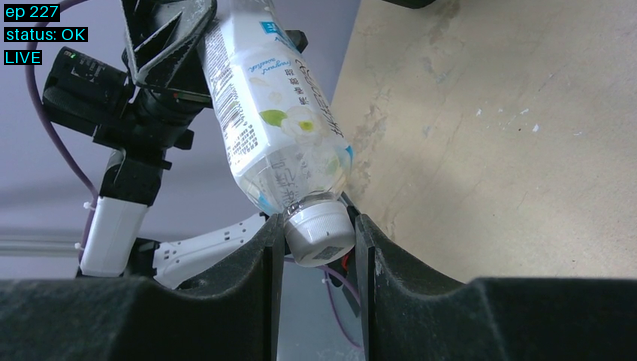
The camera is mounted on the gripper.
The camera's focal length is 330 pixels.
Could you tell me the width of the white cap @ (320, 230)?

1.1 inches, roughly.

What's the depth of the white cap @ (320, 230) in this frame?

Approximately 5.0 inches.

